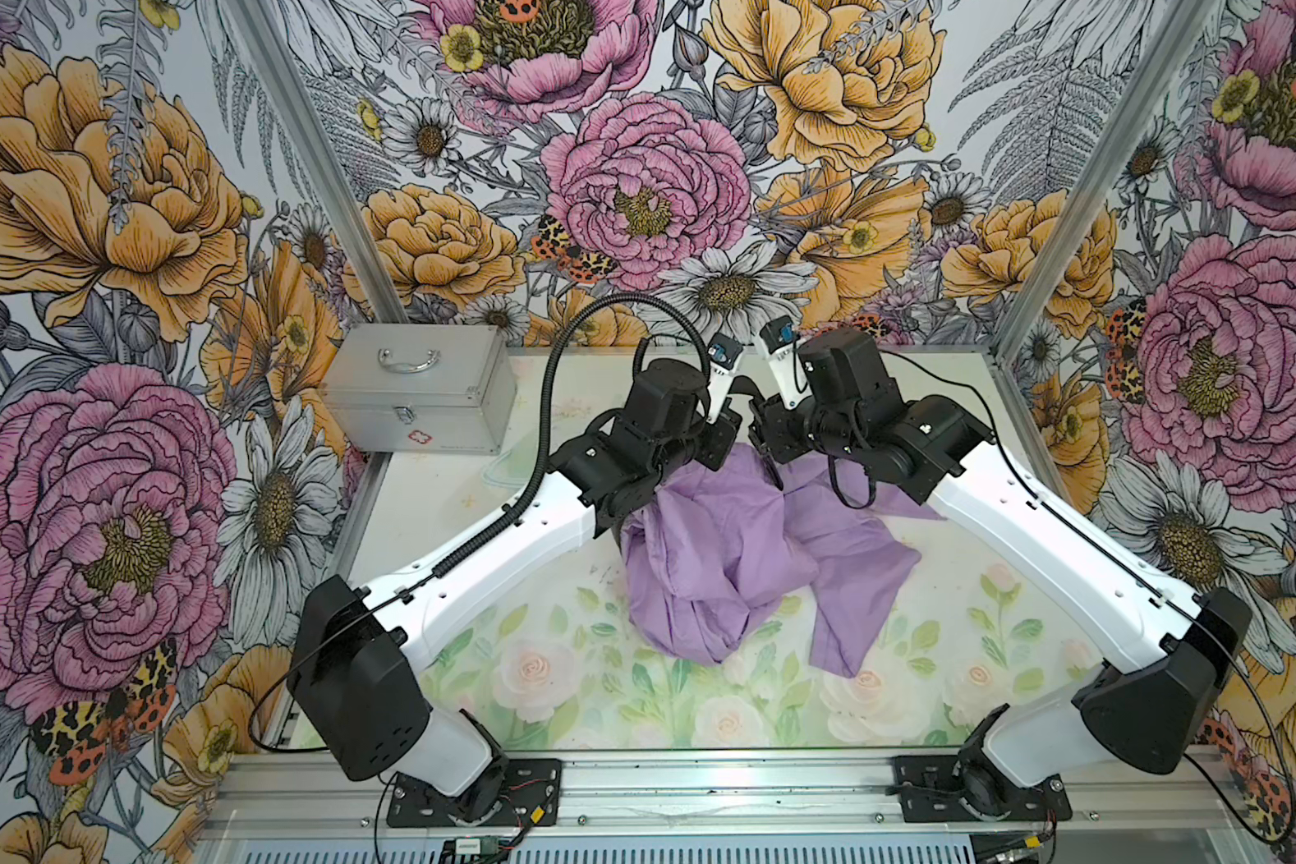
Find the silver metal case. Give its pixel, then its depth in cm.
(420, 388), 97.0 cm
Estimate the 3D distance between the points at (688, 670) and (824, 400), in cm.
47.3
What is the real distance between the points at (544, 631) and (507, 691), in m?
0.088
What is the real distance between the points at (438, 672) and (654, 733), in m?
0.307
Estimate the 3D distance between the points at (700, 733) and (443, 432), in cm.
61.3
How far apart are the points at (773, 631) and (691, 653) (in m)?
0.137
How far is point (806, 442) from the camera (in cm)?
64.5
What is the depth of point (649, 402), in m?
0.564
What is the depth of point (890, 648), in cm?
87.4
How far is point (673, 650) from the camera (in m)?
0.824
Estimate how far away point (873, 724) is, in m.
0.810
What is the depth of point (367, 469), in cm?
112.2
